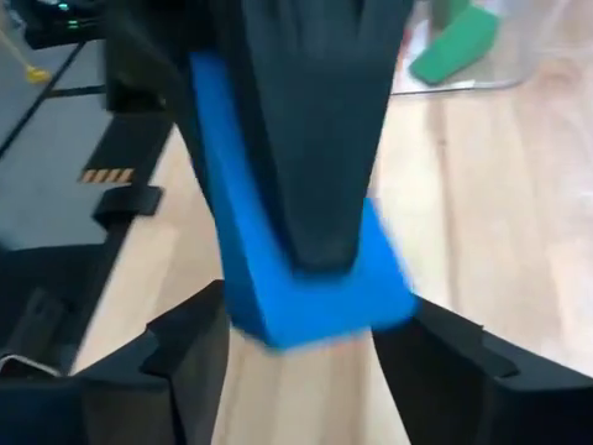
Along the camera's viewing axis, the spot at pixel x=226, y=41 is 64 millimeters out.
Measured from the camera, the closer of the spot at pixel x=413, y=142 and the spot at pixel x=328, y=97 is the spot at pixel x=328, y=97.
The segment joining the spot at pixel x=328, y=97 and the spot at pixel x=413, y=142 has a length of 249 millimeters.
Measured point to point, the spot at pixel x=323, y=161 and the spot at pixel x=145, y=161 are 312 millimeters apart.
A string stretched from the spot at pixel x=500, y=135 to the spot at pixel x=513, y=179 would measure 40 millimeters.
